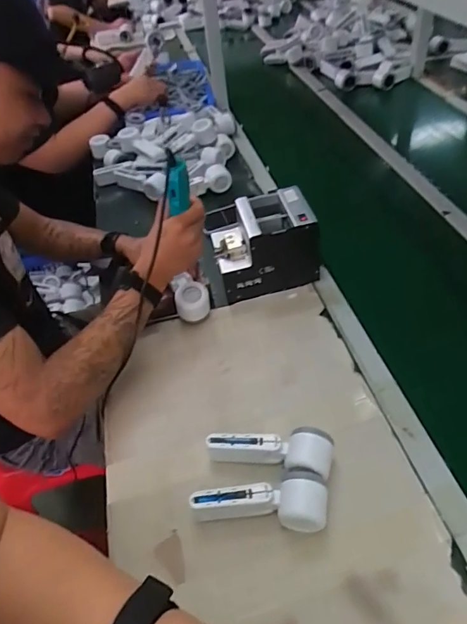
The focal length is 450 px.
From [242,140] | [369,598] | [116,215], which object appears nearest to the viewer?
[369,598]

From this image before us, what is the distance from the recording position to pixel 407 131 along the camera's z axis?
1460mm

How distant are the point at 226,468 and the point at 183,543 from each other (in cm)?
10.5

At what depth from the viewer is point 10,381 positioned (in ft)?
1.937

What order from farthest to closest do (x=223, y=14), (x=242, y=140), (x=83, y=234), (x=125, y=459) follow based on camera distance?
1. (x=223, y=14)
2. (x=242, y=140)
3. (x=83, y=234)
4. (x=125, y=459)

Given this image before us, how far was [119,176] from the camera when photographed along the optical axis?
1.120 meters

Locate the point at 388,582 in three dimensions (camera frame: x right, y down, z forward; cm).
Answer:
(17.8, 30.8, 52.9)

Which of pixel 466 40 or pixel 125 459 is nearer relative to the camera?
pixel 125 459

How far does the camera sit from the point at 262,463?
0.630 m

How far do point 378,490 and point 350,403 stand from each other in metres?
0.127

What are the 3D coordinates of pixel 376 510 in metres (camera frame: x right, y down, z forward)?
(0.181, 0.248, 0.577)

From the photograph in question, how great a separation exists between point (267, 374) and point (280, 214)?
0.284 meters

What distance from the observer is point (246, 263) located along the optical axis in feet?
2.590

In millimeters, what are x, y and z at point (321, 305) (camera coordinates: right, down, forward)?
(158, -13, 802)

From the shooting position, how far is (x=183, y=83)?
1.402 metres

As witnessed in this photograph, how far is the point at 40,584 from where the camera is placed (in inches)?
12.74

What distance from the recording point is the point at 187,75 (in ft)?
4.684

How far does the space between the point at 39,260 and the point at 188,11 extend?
124.6 cm

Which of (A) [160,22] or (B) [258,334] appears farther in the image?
(A) [160,22]

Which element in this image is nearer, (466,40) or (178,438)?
(178,438)

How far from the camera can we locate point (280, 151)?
1.401m

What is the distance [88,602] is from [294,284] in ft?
1.995

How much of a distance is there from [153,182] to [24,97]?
1.558 ft
